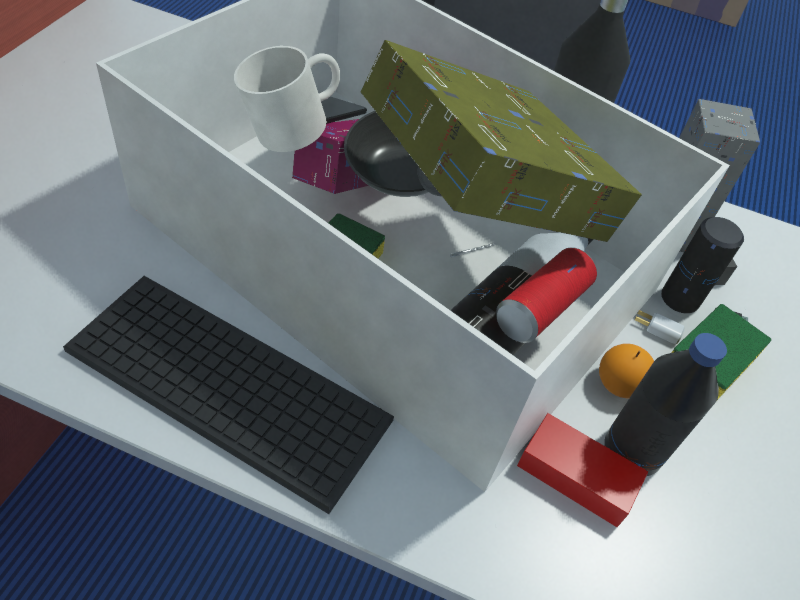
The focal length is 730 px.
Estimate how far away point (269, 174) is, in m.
1.054
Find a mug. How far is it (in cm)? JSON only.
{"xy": [289, 105], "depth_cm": 84.6}
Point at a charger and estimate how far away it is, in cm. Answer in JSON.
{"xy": [662, 327], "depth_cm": 92.9}
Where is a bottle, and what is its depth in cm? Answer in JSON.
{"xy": [668, 404], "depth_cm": 70.9}
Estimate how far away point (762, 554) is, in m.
0.770
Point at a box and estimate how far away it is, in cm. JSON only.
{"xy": [495, 147], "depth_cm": 66.4}
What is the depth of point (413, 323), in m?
0.688
